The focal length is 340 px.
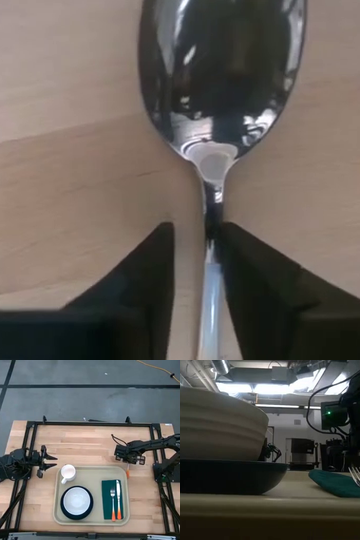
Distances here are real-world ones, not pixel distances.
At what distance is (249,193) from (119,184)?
41 millimetres

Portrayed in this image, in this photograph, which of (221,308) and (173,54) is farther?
(221,308)

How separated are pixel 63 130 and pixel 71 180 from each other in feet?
0.052

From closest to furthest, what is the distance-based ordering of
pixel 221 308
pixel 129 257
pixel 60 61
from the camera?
pixel 129 257
pixel 60 61
pixel 221 308

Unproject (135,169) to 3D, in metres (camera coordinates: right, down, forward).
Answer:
(-0.014, -0.003, 0.105)

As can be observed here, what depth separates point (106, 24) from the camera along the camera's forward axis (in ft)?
0.313

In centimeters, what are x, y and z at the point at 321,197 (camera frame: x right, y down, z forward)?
(4.6, 0.6, 11.2)

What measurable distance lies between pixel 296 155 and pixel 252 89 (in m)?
0.028

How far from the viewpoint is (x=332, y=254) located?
11.7cm

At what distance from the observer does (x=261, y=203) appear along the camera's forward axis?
4.36 inches

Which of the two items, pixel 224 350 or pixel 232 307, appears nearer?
pixel 232 307

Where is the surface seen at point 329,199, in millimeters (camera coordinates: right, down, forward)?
(49, 7, 112)

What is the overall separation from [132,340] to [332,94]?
0.318 feet

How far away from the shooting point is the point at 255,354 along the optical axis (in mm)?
73

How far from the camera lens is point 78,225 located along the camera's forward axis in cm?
10.8

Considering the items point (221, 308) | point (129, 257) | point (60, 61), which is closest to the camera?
point (129, 257)

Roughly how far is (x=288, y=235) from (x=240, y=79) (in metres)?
0.054

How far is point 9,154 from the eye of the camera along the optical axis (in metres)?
0.101

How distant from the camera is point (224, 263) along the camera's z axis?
0.092 m

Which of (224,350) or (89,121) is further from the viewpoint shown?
(224,350)

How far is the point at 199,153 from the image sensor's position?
0.321 ft

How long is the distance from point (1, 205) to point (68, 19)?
60 millimetres

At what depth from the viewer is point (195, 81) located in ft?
0.304
